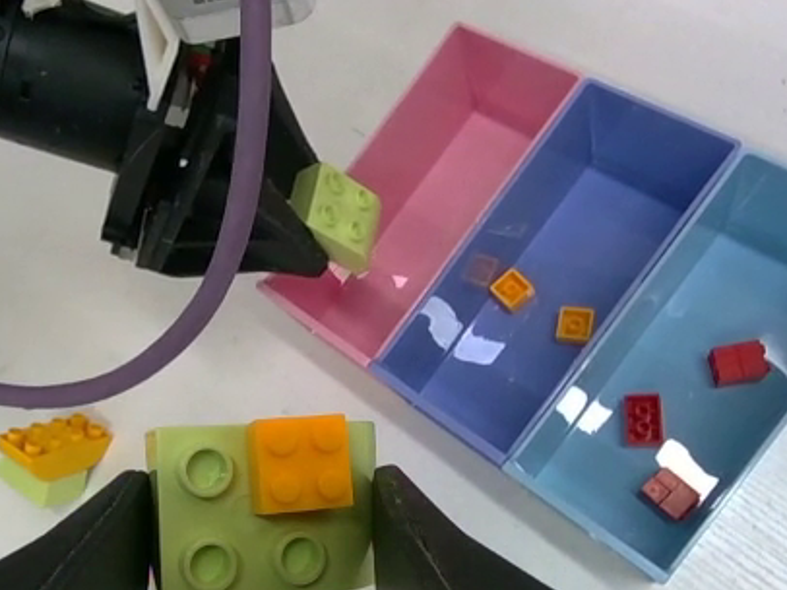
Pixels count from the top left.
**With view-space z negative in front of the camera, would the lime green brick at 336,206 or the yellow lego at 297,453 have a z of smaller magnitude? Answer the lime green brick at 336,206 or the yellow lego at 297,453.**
The yellow lego.

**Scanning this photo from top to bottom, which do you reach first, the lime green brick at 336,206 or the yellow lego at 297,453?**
The lime green brick.

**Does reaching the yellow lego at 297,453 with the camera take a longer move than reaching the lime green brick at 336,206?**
No.

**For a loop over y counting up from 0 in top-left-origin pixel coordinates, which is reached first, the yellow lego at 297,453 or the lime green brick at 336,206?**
The lime green brick.

